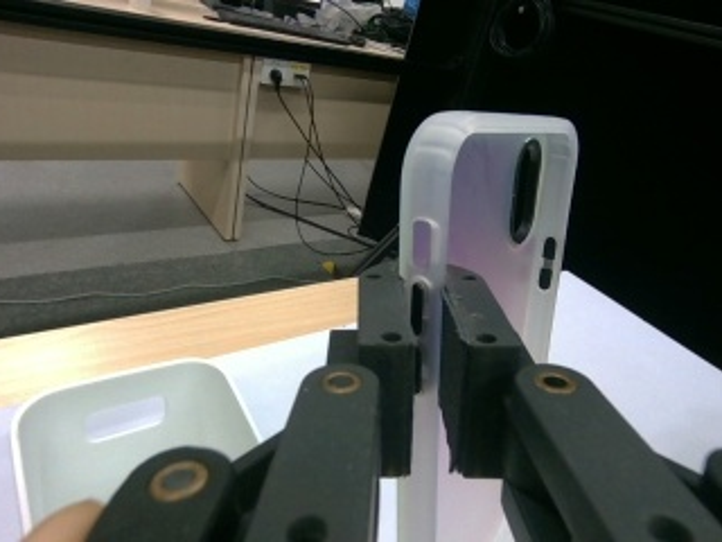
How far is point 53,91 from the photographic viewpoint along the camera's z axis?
1.26m

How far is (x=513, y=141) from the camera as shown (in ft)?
0.47

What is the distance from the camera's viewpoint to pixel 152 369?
0.846ft

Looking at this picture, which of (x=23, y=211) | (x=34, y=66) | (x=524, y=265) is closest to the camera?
(x=524, y=265)

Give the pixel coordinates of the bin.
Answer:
[122, 425]

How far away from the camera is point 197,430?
0.29 m

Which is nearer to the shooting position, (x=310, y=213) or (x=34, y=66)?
(x=34, y=66)

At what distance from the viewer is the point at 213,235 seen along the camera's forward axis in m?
1.82

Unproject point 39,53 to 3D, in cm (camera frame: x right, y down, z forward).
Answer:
(-77.5, -52.6, 119.5)

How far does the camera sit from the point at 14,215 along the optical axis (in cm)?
165.4

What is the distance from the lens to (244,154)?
1634mm

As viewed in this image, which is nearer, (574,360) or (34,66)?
(574,360)

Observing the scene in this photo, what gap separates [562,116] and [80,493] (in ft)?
4.09

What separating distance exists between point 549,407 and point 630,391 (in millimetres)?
515

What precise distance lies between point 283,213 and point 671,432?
1.80m

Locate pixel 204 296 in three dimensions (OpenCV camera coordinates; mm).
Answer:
(-480, 80, 1520)

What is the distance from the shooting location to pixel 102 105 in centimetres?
133.5

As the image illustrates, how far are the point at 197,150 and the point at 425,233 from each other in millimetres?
1591
